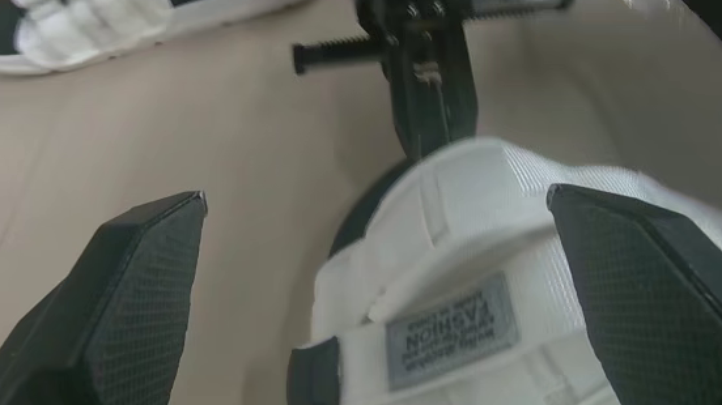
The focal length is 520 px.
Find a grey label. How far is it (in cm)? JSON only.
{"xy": [471, 327], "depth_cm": 13.0}
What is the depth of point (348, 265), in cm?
17.4
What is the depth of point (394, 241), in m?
0.153
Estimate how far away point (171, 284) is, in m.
0.083
